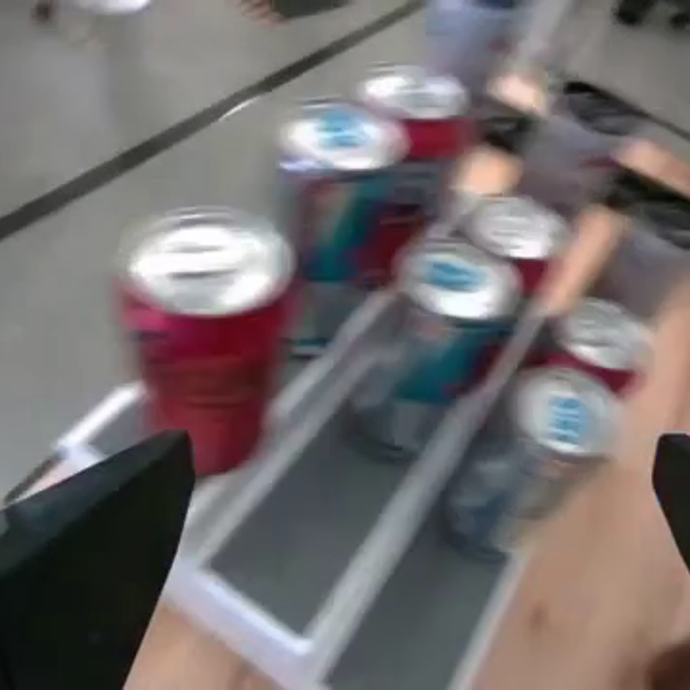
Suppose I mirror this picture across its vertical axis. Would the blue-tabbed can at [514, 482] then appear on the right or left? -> left
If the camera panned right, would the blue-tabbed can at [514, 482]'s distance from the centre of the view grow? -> no
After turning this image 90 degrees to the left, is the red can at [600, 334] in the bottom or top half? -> top
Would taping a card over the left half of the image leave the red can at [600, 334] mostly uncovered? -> yes
